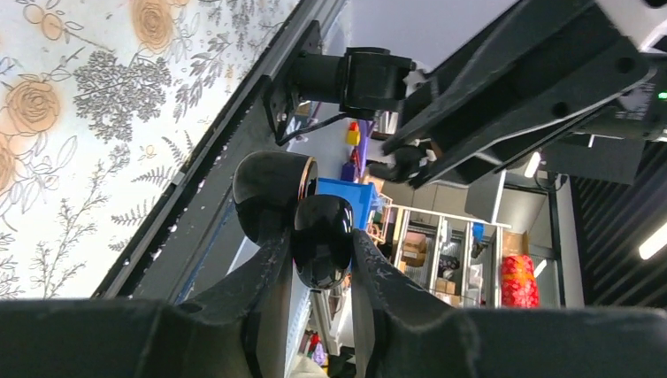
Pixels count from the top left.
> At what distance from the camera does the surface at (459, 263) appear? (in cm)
424.1 cm
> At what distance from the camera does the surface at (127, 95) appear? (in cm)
24.9 cm
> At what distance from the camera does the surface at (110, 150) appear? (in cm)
24.3 cm
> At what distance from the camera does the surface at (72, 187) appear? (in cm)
22.0 cm
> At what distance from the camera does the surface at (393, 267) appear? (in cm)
10.3 cm
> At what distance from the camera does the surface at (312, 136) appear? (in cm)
66.3 cm
